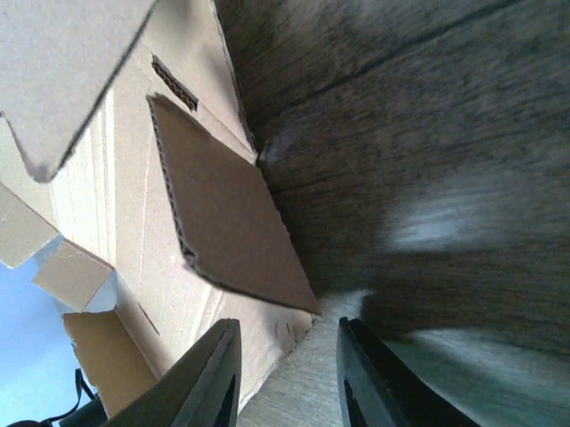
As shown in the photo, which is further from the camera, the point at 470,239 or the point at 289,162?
the point at 289,162

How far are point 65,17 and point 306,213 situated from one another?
6.8cm

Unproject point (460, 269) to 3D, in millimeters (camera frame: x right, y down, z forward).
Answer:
(36, 11, 71)

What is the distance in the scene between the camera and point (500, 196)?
6.1 centimetres

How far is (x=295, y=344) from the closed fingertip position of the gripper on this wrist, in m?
0.028

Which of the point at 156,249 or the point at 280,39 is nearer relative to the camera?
the point at 280,39

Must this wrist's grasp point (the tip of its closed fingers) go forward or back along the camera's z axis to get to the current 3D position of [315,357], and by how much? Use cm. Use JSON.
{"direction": "forward", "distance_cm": 2.1}

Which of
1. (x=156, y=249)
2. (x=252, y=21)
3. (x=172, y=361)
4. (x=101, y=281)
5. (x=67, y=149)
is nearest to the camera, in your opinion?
(x=67, y=149)

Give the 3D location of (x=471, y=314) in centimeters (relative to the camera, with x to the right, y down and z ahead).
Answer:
(3.9, 2.1, 7.2)

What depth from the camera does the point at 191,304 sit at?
0.582 ft

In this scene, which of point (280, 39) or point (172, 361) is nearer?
point (280, 39)

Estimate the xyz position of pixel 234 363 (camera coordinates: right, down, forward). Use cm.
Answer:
(-1.3, 4.0, 9.2)

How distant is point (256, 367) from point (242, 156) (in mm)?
93

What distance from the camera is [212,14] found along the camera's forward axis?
0.303 feet

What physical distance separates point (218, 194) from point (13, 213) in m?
0.272

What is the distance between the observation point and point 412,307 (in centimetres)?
8.2

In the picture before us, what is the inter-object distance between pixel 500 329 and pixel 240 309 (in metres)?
0.096

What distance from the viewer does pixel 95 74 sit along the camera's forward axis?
0.200 ft

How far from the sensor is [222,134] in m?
0.106

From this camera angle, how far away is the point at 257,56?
9.0 cm

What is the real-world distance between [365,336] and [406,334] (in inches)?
0.52

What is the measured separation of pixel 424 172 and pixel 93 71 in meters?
0.065

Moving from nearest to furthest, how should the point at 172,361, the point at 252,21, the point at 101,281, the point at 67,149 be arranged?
1. the point at 67,149
2. the point at 252,21
3. the point at 172,361
4. the point at 101,281

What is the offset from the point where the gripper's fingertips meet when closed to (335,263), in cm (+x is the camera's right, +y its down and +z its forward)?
(1.3, -2.1, 0.0)

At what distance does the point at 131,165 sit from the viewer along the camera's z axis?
0.169 m

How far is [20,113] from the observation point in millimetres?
71

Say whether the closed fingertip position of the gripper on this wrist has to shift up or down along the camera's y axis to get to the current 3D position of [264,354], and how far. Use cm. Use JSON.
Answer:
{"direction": "down", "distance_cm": 2.1}
